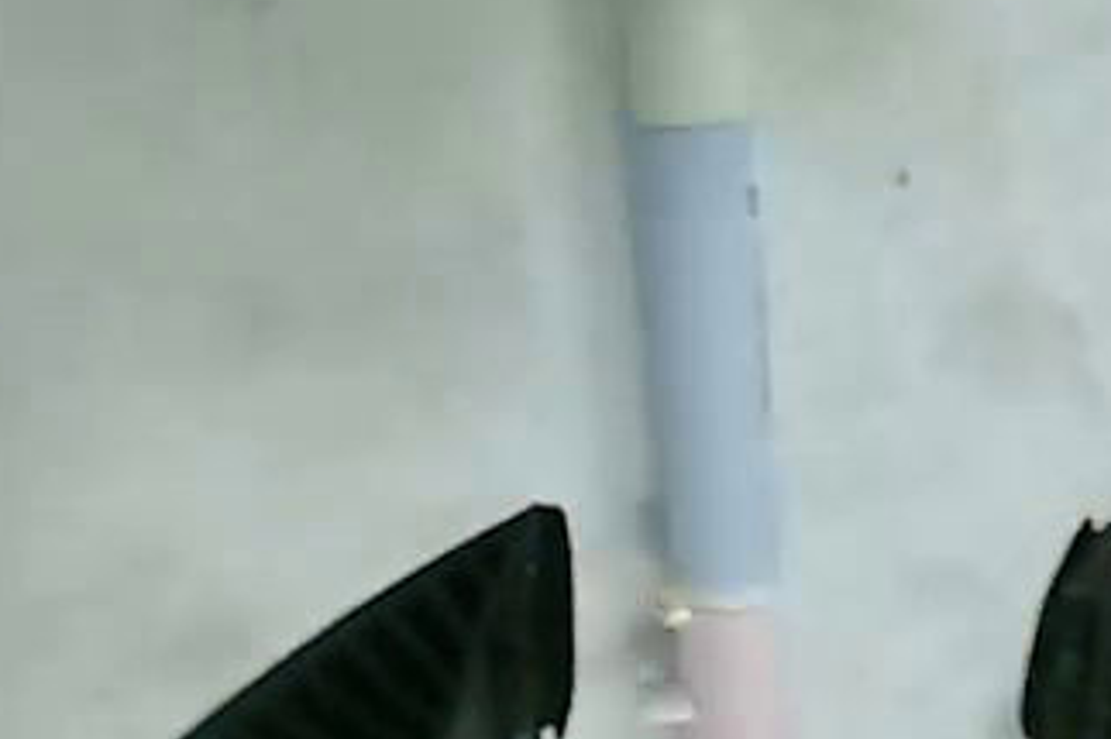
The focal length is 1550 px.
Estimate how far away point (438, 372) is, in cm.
16.4
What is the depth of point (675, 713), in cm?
17.6
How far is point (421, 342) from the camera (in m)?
0.163
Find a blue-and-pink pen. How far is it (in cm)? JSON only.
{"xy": [693, 180], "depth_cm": 16.2}
